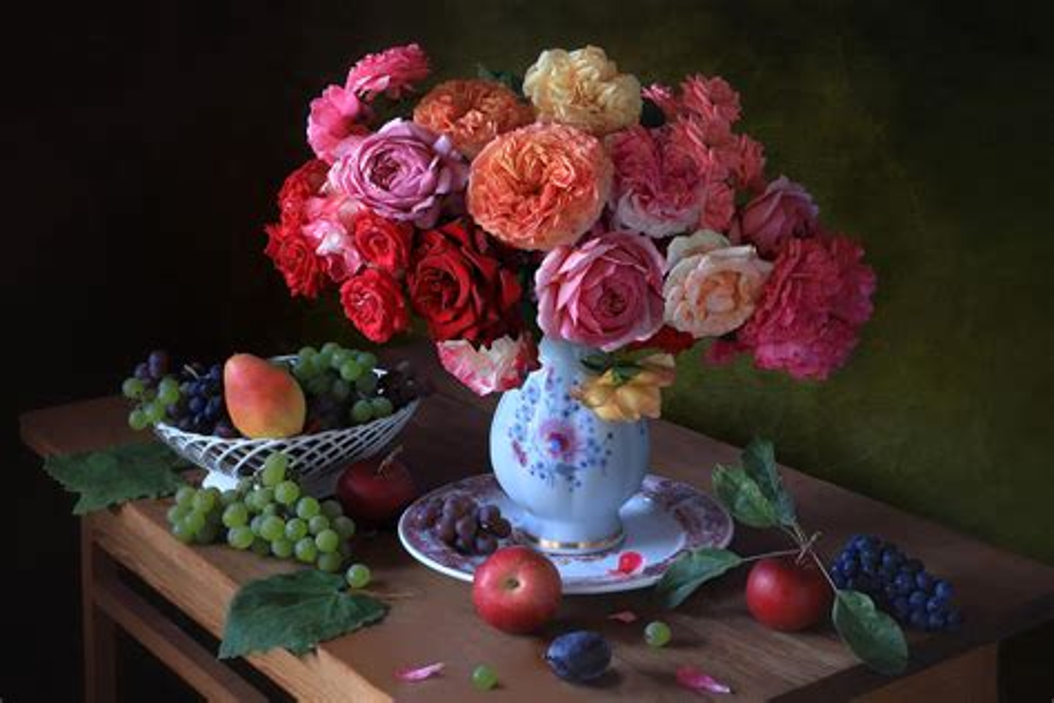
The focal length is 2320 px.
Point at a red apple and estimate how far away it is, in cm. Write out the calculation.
Location: (516, 590)
Edge pixels: (472, 588), (561, 590)
Size in the image = sqrt((561 - 472)**2 + (590 - 588)**2) = 89 px
Actual size ~ 6.6 cm
Depth = focal length * actual size / size in the image = 2320 * 6.6 / 89 = 172.0 cm
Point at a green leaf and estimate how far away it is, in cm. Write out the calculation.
Location: (294, 612)
Edge pixels: (225, 626), (383, 604)
Size in the image = sqrt((383 - 225)**2 + (626 - 604)**2) = 160 px
Actual size ~ 12.0 cm
Depth = focal length * actual size / size in the image = 2320 * 12.0 / 160 = 174.0 cm
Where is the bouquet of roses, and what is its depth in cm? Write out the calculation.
Location: (565, 228)
Edge pixels: (294, 174), (872, 290)
Size in the image = sqrt((872 - 294)**2 + (290 - 174)**2) = 590 px
Actual size ~ 43.5 cm
Depth = focal length * actual size / size in the image = 2320 * 43.5 / 590 = 171.1 cm
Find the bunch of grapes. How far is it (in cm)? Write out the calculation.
Location: (265, 519)
Edge pixels: (174, 506), (354, 532)
Size in the image = sqrt((354 - 174)**2 + (532 - 506)**2) = 182 px
Actual size ~ 14.6 cm
Depth = focal length * actual size / size in the image = 2320 * 14.6 / 182 = 186.1 cm
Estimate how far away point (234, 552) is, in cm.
187.4
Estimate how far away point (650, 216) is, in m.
1.684
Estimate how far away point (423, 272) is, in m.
1.702
